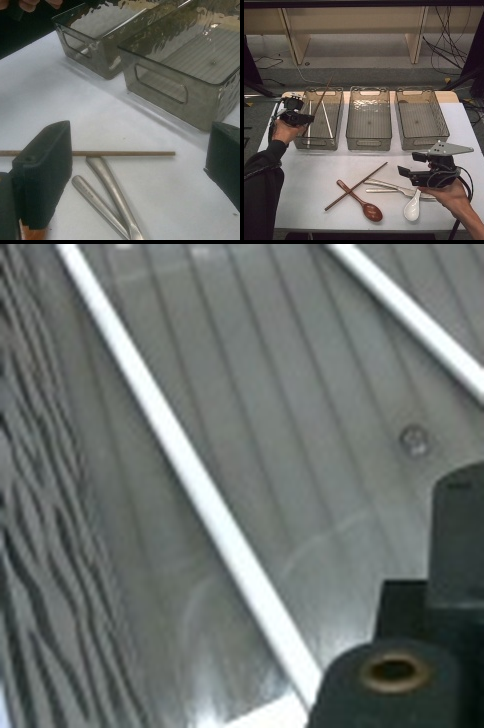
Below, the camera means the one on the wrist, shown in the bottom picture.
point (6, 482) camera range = 0.144 m
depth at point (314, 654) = 0.188 m
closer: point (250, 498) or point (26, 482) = point (26, 482)
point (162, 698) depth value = 0.190 m
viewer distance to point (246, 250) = 0.234 m
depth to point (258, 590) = 0.190 m
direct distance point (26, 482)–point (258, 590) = 0.056 m
